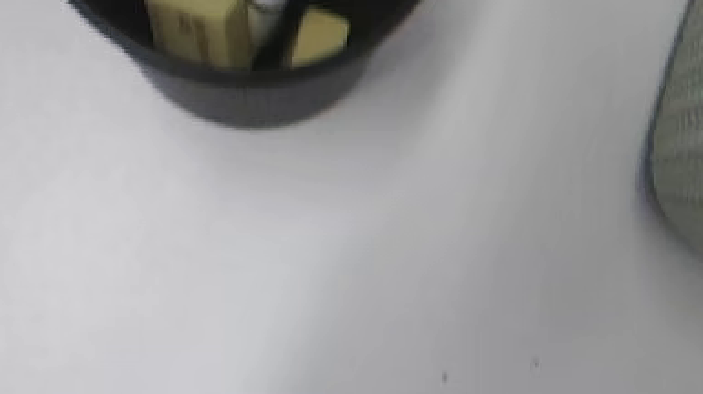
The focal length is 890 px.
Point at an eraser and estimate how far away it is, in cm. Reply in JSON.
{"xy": [198, 11], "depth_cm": 20.2}
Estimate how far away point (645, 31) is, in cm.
27.0
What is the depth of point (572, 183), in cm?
27.5
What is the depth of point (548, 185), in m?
0.274
